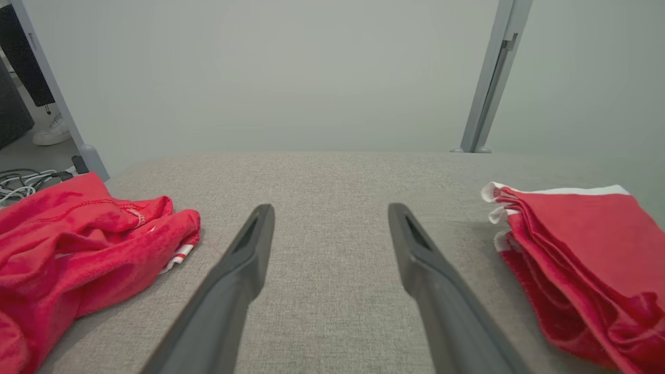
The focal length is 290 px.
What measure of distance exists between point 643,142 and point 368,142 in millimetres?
717

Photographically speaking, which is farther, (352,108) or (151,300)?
(352,108)

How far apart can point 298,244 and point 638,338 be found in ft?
0.713

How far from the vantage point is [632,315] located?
13.0 centimetres

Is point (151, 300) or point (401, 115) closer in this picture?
point (151, 300)

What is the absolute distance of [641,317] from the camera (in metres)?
0.127

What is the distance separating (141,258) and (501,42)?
0.726 m

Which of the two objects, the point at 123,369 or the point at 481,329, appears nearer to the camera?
the point at 481,329

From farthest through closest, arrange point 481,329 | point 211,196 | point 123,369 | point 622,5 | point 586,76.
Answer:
point 586,76 > point 622,5 > point 211,196 > point 123,369 > point 481,329

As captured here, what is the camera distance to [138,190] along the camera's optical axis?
1.141 ft

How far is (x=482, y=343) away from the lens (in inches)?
2.18

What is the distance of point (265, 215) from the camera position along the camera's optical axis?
0.307 feet

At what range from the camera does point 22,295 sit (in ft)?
0.516

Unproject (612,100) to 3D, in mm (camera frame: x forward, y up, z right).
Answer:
(645, 206, 664)

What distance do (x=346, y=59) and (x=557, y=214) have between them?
52.8 centimetres

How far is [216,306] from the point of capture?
6.7 cm

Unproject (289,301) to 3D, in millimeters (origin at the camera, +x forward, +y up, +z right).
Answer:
(204, -82, -31)

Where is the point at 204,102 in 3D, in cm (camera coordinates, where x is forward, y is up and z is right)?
(68.1, 20.0, -30.1)

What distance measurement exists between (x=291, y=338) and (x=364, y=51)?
58.3cm

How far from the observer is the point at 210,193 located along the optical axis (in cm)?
33.0

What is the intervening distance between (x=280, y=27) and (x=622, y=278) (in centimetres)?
63.9

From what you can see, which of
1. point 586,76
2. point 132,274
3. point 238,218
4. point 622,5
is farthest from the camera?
point 586,76

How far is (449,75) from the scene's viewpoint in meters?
0.630
